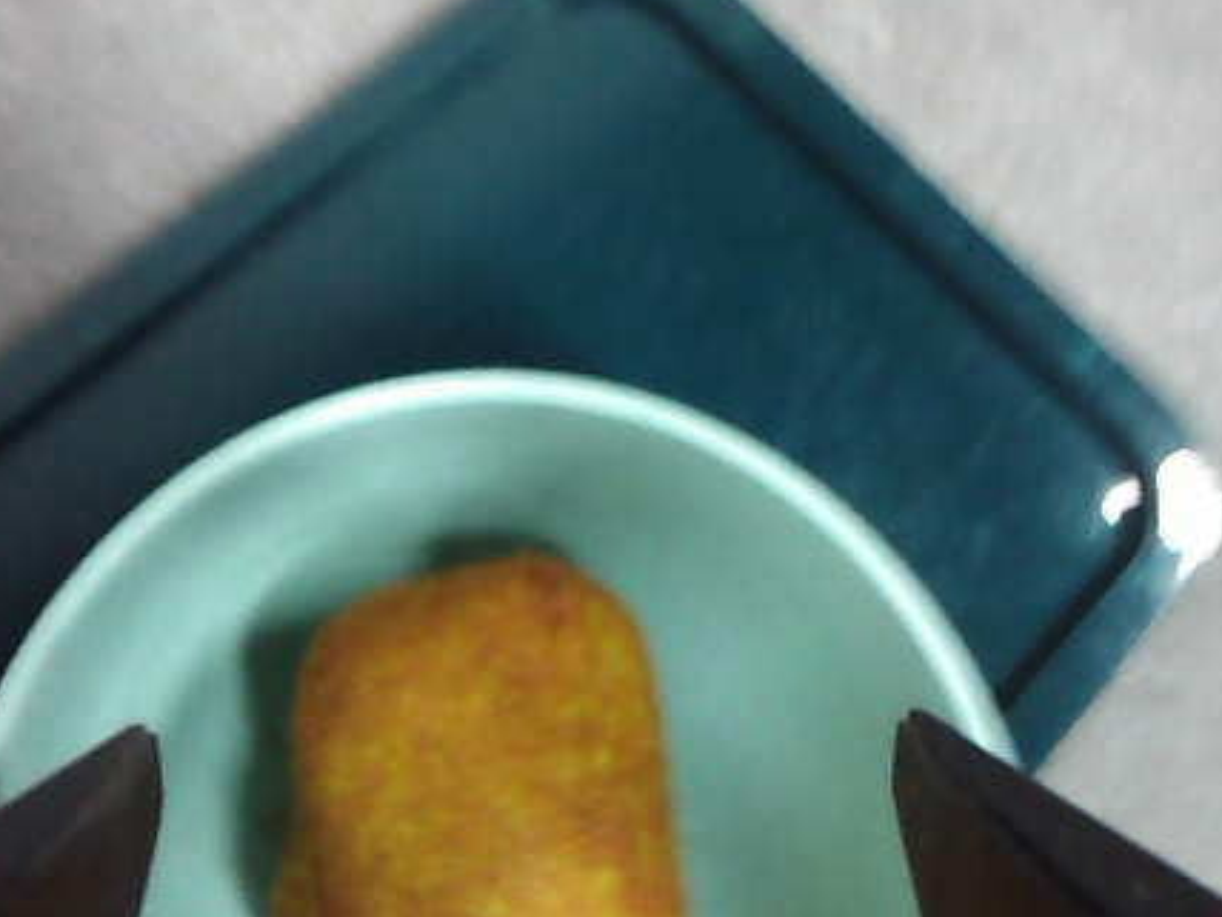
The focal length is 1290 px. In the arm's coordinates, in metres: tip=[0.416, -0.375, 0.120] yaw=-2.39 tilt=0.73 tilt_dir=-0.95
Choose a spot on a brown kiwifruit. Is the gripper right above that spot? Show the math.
Brown kiwifruit: pixel (486, 835)
Where the gripper would land: (504, 798)
Gap right in the image ≈ -0.003 m
Gap up in the image ≈ -0.004 m
Image right, in the arm's axes = (cos(yaw), sin(yaw)) = (cos(-2.39), sin(-2.39)) = (-0.731, -0.683)
Image up, in the arm's axes = (-sin(yaw), cos(yaw)) = (0.683, -0.731)
Move = gap right × image right + gap up × image up = -0.003 × (-0.731, -0.683) + (-0.004) × (0.683, -0.731) = (-0.001, 0.005) m
Target = tip + move = (0.416, -0.375) + (-0.001, 0.005) = (0.415, -0.370) m
Length of the move = √((-0.001)² + 0.005²) = 0.005 m
Lined up (within 0.02 m)? 0.005 < 0.02, so yes
